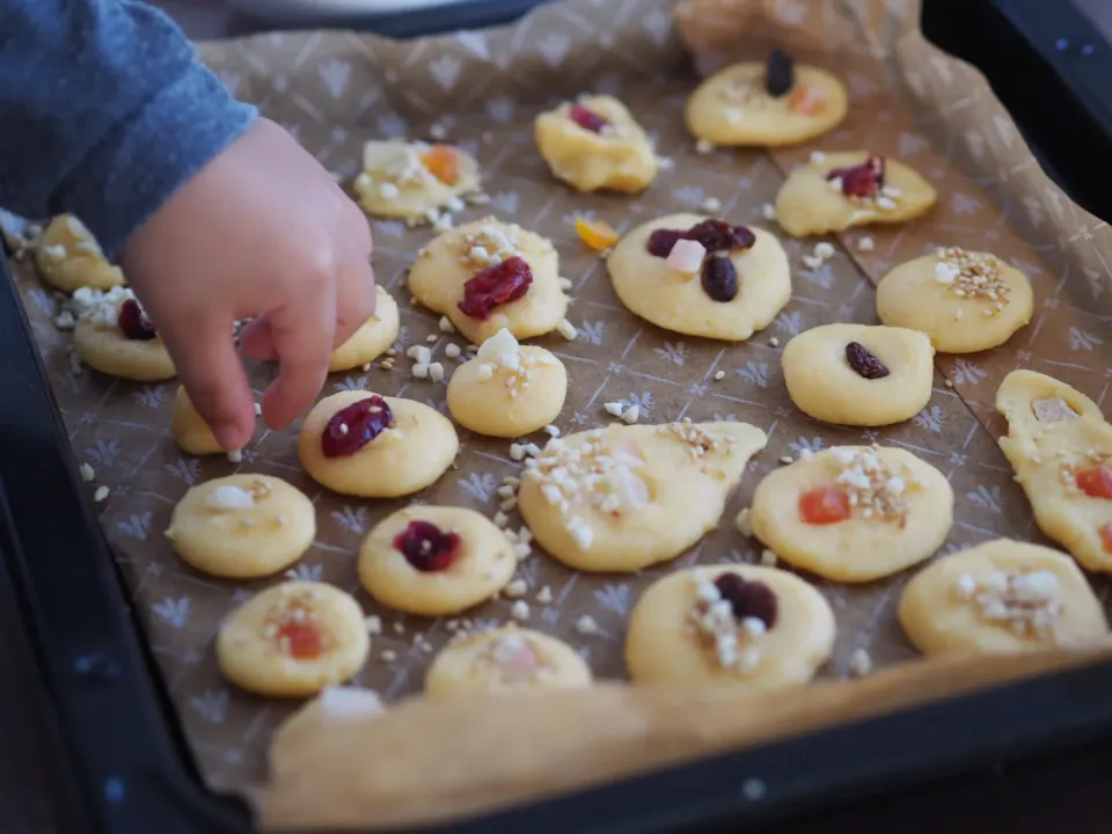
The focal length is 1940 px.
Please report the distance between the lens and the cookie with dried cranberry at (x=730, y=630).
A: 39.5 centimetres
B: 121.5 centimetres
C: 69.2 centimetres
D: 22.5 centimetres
A

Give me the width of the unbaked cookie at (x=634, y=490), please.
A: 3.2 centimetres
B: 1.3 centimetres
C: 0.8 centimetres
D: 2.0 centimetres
A

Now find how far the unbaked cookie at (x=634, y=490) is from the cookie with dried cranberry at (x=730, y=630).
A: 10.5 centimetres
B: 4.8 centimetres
B

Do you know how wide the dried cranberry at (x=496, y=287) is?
1.0 centimetres.

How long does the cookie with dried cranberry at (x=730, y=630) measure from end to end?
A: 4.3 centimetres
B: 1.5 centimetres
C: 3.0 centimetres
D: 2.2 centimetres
A

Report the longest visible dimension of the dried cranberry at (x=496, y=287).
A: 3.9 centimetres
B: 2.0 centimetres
B

